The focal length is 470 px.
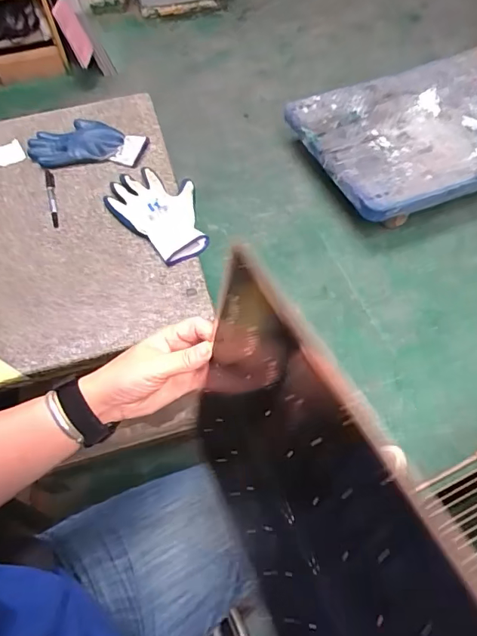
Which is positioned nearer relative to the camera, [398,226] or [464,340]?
[464,340]

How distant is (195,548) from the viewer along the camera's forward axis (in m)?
0.526

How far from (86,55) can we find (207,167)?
705 millimetres

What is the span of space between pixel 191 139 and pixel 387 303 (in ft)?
3.329

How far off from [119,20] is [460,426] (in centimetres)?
227.1

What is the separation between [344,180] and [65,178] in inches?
32.86

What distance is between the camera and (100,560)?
1.663 feet

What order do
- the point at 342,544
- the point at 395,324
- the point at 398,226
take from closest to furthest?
the point at 342,544 → the point at 395,324 → the point at 398,226

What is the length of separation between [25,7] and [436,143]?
5.179ft

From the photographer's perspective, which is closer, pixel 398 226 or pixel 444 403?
pixel 444 403

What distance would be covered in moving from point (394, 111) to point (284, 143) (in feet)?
1.255

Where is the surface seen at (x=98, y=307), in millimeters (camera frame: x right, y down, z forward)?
(-204, -15, 680)

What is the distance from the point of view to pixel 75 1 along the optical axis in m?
2.056

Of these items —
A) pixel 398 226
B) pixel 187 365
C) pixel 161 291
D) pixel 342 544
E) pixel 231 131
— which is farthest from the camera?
pixel 231 131

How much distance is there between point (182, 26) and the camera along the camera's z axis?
216.4 cm

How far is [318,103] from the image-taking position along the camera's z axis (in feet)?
5.128

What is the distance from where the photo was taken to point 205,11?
7.235 feet

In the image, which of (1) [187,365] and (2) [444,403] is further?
(2) [444,403]

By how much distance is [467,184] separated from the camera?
4.296ft

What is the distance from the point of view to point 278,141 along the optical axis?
66.88 inches

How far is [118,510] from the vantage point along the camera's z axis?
0.563 m

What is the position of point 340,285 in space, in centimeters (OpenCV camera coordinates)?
(29.0, -9.4, 133.1)

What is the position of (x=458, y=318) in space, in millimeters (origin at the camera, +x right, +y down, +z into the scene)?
(590, 1, 1249)
